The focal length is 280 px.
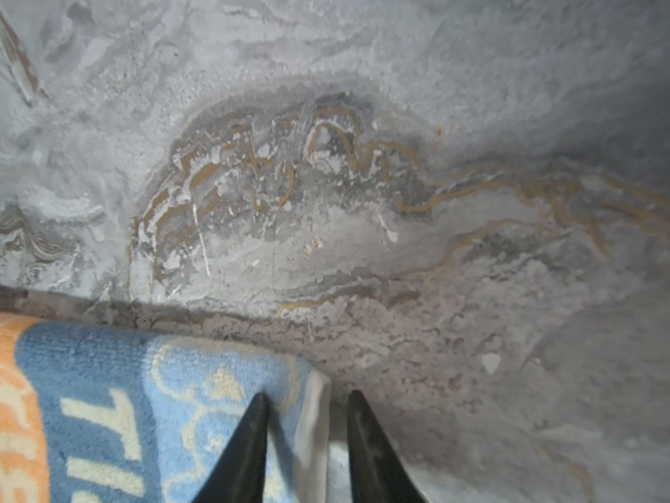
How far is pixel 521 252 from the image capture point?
0.09 m

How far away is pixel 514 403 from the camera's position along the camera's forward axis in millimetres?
91

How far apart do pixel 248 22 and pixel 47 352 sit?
5.57 inches

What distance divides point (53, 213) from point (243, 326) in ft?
0.35

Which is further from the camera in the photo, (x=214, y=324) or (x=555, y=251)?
(x=214, y=324)

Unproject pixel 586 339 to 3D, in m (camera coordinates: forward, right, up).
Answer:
(0.087, 0.070, -0.023)

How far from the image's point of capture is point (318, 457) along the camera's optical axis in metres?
0.10

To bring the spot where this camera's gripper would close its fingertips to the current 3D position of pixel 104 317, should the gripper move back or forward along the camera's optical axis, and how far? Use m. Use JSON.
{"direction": "forward", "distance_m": 0.022}

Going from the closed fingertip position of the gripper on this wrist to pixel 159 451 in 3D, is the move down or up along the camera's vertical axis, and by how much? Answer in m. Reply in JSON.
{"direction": "down", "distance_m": 0.024}

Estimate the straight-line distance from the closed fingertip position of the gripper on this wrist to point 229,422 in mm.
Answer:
28

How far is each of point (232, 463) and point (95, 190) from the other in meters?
0.12

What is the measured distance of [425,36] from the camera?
8.8 centimetres

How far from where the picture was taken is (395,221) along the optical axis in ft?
0.31

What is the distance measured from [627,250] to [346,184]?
7.8 cm

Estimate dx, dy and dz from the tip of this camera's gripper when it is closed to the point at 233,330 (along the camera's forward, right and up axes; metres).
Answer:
(0.011, -0.029, 0.020)

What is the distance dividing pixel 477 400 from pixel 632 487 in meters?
0.04

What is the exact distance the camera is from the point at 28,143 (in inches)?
4.65

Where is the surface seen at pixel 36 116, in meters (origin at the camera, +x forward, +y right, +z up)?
(0.116, -0.139, 0.059)

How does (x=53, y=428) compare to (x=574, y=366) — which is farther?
(x=53, y=428)

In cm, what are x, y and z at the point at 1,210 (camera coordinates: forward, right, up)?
(12.4, -16.7, 1.9)

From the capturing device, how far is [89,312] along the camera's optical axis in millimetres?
118

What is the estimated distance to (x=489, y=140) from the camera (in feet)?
0.29

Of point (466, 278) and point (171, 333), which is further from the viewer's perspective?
point (171, 333)

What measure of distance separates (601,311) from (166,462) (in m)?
0.15

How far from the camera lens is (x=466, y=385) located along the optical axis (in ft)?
0.31
